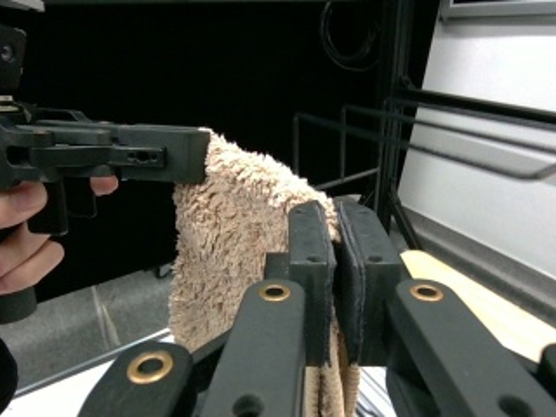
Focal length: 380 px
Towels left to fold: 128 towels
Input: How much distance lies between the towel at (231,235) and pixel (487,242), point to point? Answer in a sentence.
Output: Pixel (487,242) lies at a distance from the towel at (231,235) of about 1.61 m.
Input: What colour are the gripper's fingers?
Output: The gripper's fingers are black.
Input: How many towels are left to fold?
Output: There are 128 towels left to fold.
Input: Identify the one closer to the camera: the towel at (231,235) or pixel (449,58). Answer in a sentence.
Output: Of the two, the towel at (231,235) and pixel (449,58), the one nearest the camera is the towel at (231,235).
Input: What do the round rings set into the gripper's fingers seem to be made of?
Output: Brass-coloured metal
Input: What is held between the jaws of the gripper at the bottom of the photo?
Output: A fluffy cloth
